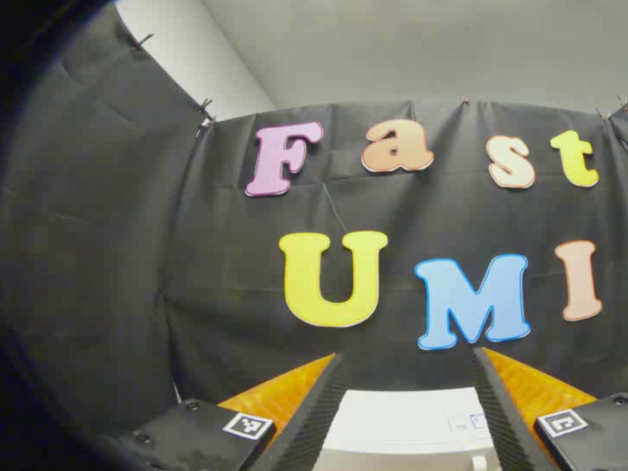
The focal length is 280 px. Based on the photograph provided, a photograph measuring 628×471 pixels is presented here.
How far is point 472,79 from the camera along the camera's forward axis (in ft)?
5.826

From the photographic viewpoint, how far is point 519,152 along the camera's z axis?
77.2 cm

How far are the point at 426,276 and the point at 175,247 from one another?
894 mm

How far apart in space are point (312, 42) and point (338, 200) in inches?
77.98

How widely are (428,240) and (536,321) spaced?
1.509 feet

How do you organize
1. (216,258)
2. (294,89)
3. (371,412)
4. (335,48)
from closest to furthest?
(371,412)
(216,258)
(335,48)
(294,89)

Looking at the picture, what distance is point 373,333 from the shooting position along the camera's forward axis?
75.0 cm

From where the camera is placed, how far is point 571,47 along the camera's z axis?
0.916m

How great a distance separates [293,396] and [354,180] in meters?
0.884

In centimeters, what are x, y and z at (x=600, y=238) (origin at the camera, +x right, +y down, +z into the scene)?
(96.9, 1.7, 56.4)

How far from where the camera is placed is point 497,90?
5.789 ft

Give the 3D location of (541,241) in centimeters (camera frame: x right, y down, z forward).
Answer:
(70.8, 2.6, 65.5)

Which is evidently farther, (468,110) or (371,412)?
(468,110)

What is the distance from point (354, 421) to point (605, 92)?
10.634ft

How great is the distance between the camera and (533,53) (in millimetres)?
1197

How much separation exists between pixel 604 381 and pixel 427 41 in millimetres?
2666

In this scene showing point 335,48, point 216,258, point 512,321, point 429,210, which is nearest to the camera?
point 512,321

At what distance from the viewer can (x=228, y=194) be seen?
3.381ft

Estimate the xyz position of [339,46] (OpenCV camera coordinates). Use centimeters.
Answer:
(4.2, -181.8, 185.3)

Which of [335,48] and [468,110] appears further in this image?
[335,48]

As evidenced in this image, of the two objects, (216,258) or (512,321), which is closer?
(512,321)

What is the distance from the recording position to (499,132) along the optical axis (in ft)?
2.715

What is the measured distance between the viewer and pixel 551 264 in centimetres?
62.1
